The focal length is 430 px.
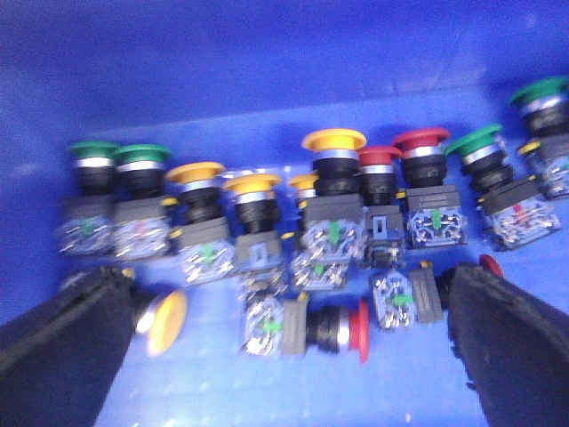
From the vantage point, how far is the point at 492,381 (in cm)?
8.7

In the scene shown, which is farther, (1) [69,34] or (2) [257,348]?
(2) [257,348]

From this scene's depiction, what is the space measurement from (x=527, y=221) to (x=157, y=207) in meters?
0.233

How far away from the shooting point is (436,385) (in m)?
0.277

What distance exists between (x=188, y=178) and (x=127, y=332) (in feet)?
0.650

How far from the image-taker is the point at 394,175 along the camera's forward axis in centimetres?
28.1

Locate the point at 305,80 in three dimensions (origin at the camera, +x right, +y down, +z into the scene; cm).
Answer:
(1.3, -7.4, 28.7)

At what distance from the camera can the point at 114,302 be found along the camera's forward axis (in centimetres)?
9.3

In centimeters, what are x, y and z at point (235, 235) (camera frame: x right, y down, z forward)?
(-3.3, 2.8, 28.8)

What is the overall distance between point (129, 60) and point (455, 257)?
0.778ft

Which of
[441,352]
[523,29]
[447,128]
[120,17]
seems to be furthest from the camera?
[447,128]

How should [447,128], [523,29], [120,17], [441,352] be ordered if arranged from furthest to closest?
[447,128]
[441,352]
[523,29]
[120,17]

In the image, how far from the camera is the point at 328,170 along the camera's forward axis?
255mm

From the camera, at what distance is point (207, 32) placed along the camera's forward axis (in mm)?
234

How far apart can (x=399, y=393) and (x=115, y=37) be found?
268 millimetres

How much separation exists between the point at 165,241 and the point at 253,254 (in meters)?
0.060

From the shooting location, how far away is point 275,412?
281 mm

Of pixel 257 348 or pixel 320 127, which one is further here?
pixel 320 127

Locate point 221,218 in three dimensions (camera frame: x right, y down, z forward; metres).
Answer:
(-0.042, 0.016, 0.285)

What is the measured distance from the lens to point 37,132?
28.0cm

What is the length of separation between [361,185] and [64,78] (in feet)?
0.630

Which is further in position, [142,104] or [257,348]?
[142,104]

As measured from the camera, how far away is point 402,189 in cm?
28.3
